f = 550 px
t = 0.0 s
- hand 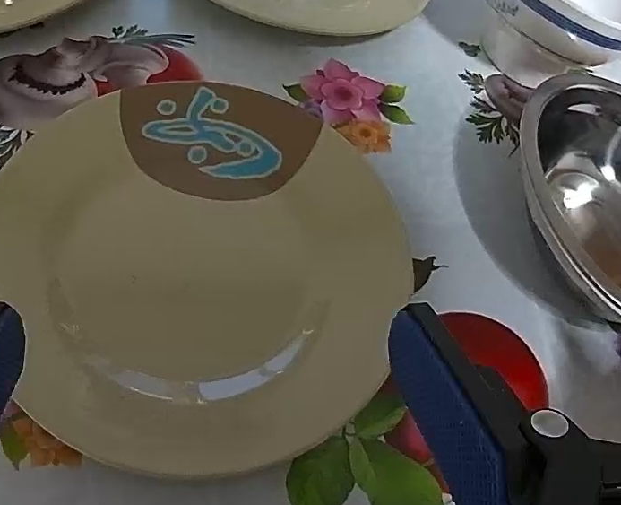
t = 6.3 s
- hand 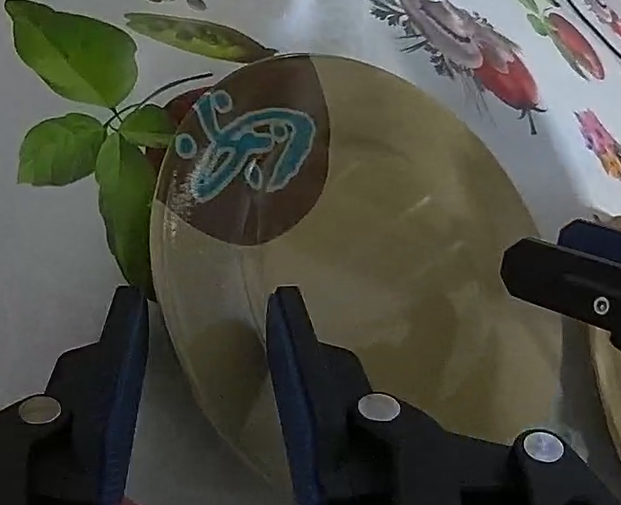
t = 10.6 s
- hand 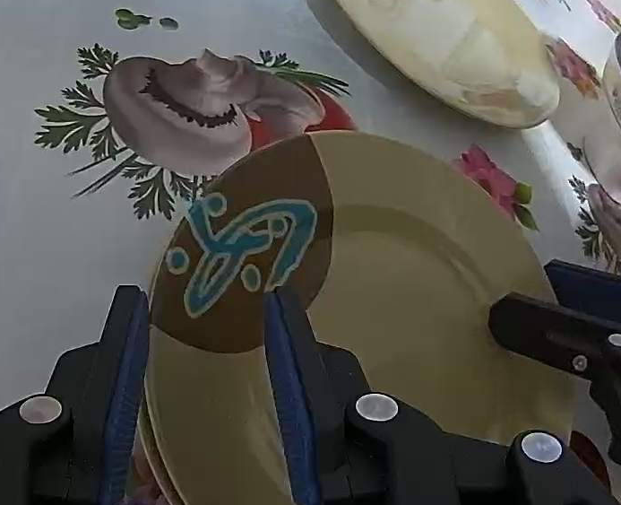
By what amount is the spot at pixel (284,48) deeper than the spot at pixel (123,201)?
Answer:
The spot at pixel (284,48) sits deeper in the scene than the spot at pixel (123,201), by 59 mm.
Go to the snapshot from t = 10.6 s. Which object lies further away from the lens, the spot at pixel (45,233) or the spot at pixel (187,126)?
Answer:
Between the spot at pixel (45,233) and the spot at pixel (187,126), the more distant from the lens is the spot at pixel (187,126).
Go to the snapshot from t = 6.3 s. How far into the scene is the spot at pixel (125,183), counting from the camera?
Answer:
The spot at pixel (125,183) sits 144 mm from the camera.
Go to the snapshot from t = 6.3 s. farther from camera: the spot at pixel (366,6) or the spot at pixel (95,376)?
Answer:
Measured from the camera, the farther of the spot at pixel (366,6) and the spot at pixel (95,376) is the spot at pixel (366,6).
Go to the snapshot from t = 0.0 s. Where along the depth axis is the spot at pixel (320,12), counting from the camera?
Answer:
The camera sees the spot at pixel (320,12) at a depth of 264 mm.
